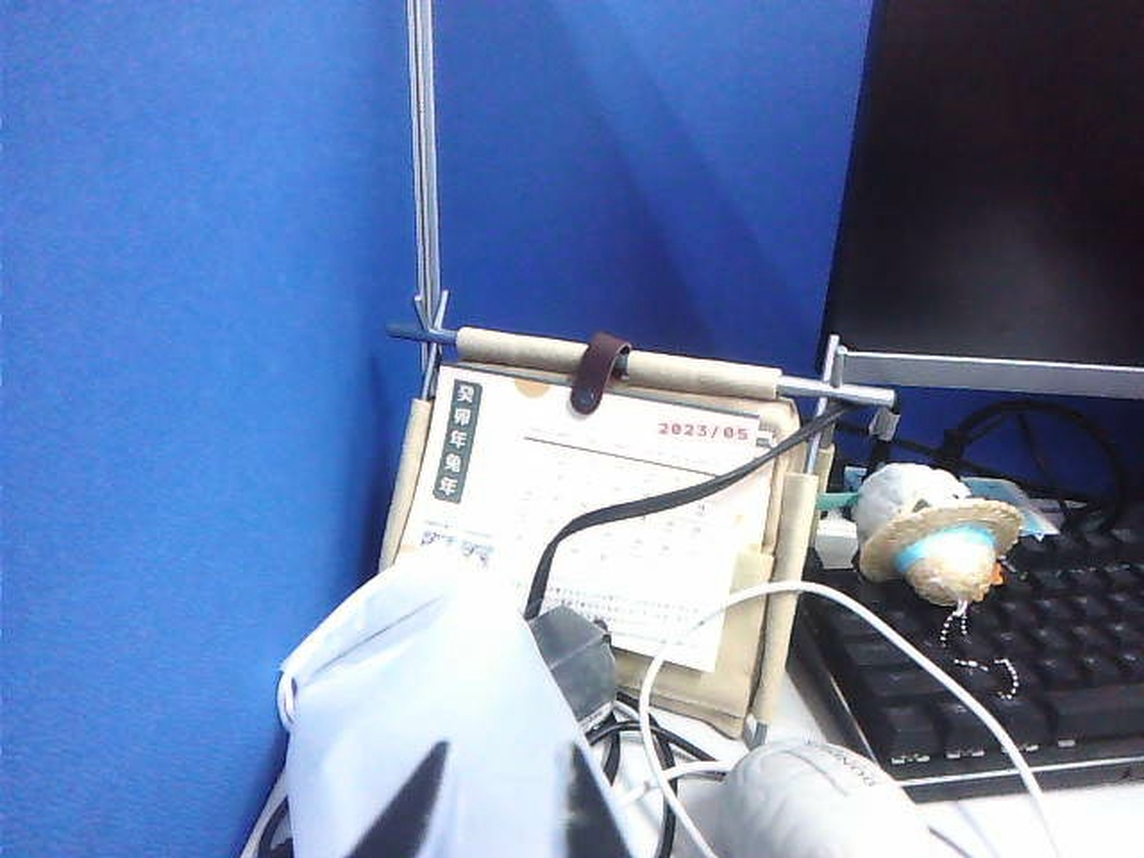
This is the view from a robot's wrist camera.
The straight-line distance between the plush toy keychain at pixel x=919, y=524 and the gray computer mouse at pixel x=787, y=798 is 15.3 centimetres.
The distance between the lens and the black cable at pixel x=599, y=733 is 35.1 centimetres.
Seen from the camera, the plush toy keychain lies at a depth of 36.9 centimetres.
